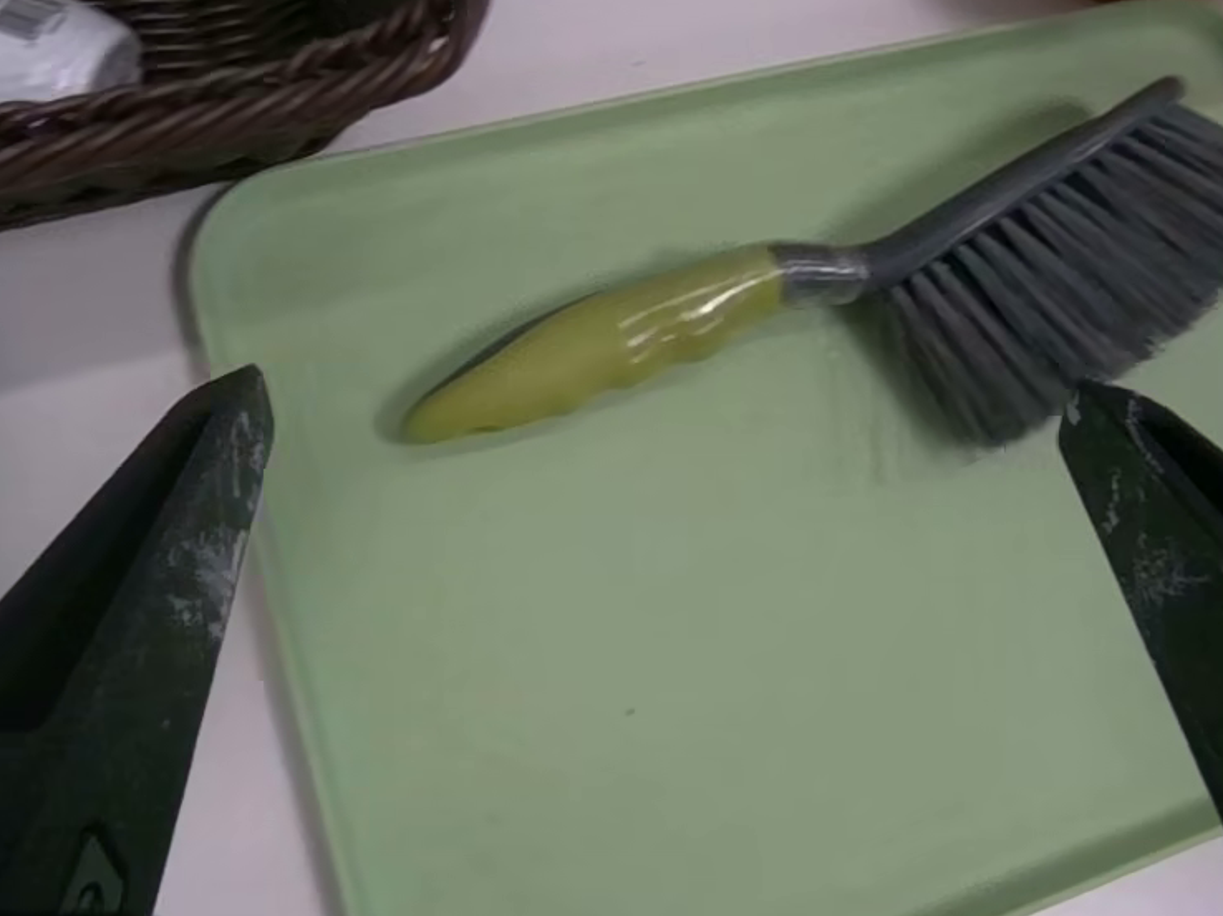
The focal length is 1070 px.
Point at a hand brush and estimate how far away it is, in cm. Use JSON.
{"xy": [1079, 257], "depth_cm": 31.5}
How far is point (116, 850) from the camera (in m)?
0.08
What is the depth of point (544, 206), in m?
0.34
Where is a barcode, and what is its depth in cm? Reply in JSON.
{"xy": [32, 12], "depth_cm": 27.1}
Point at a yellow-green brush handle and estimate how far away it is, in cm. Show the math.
Location: (658, 323)
Edge pixels: (404, 424), (781, 272)
Size in the image = sqrt((781 - 404)**2 + (424 - 272)**2) = 406 px
Real size ~ 11.6 cm
Depth = focal length * real size / size in the image = 1070 * 11.6 / 406 = 30.6 cm
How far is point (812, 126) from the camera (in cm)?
36.1
